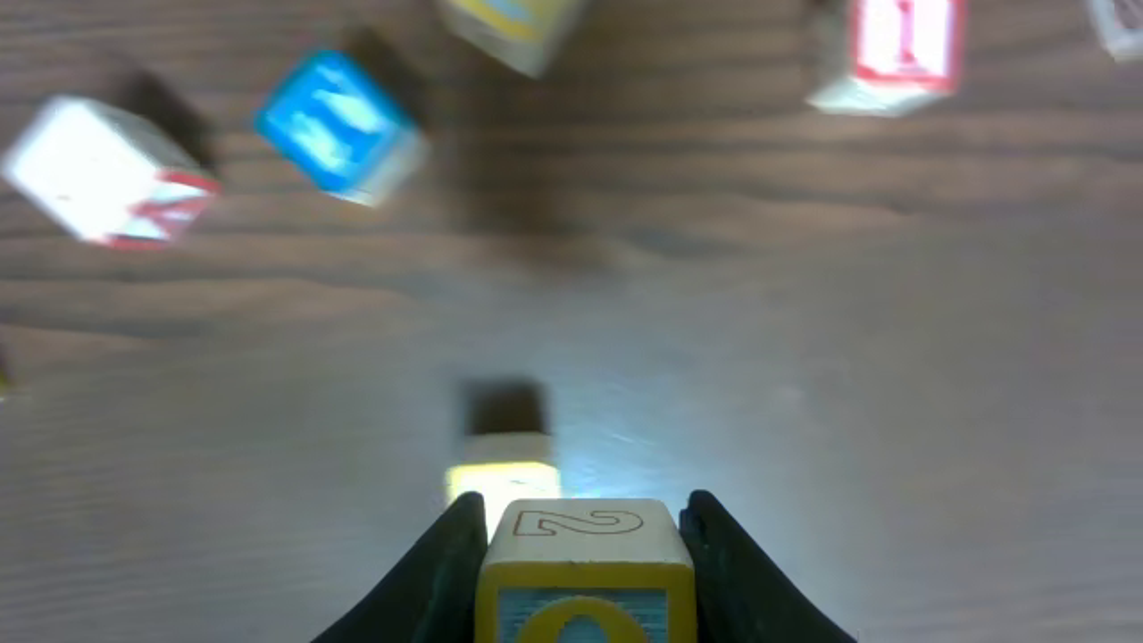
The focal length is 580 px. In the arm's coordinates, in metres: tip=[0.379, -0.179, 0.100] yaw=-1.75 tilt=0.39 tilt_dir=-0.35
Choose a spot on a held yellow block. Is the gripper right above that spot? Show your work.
Held yellow block: pixel (584, 576)
Spot straight below the gripper: (570, 528)
Offset right in the image ≈ 0.000 m
Offset up in the image ≈ 0.005 m (measured parallel to the ground, though from here the point appears below the landing spot)
Image right, in the arm's axes = (cos(yaw), sin(yaw)) = (cos(-1.75), sin(-1.75)) = (-0.178, -0.984)
Image up, in the arm's axes = (-sin(yaw), cos(yaw)) = (0.984, -0.178)
Move = offset right * image right + offset up * image up = 0.000 * (-0.178, -0.984) + 0.005 * (0.984, -0.178) = (0.005, -0.001) m
Target = tip + move = (0.379, -0.179) + (0.005, -0.001) = (0.384, -0.180) m
Distance to move = sqrt(0.005^2 + (-0.001)^2) = 0.005 m
Lined up (within 0.02 m)? 0.005 < 0.02, so yes
